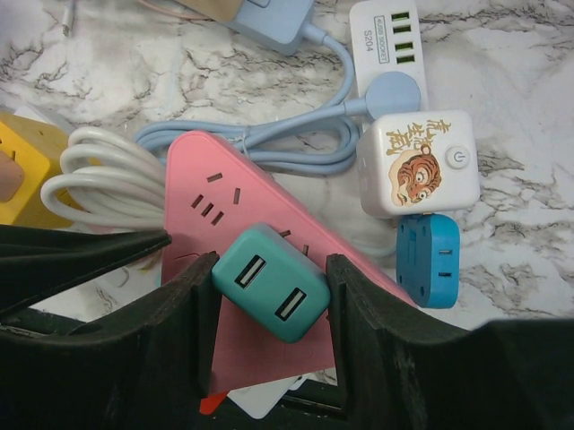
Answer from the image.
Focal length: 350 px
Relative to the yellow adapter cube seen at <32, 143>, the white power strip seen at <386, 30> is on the right in the image.
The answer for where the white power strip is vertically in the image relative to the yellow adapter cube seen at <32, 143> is up.
